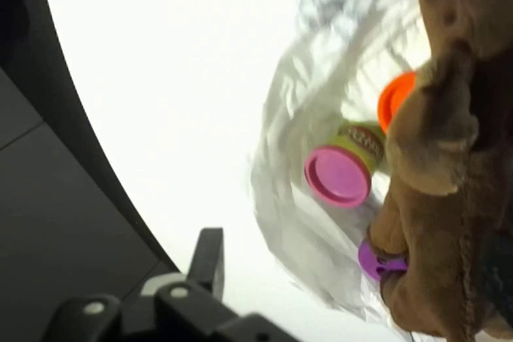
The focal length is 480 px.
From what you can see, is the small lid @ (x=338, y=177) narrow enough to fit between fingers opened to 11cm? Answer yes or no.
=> Yes
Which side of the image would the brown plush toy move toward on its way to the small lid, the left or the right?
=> Left
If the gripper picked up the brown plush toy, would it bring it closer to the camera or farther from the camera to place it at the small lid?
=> Farther
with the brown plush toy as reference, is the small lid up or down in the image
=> Down
